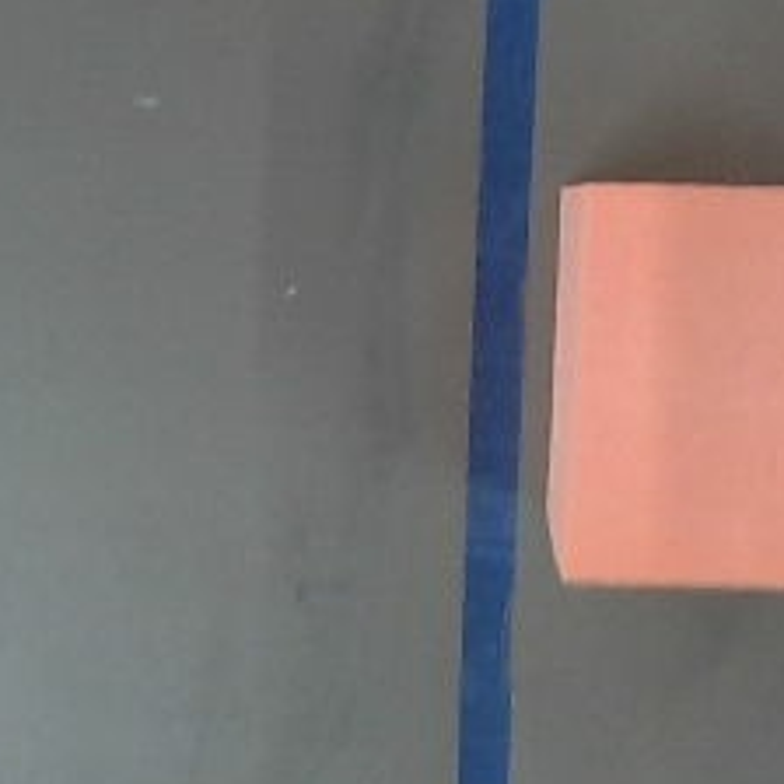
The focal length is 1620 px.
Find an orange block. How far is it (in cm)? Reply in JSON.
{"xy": [754, 334], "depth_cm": 24.3}
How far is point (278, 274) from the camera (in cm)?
30.8
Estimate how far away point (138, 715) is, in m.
0.318
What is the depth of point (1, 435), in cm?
31.2
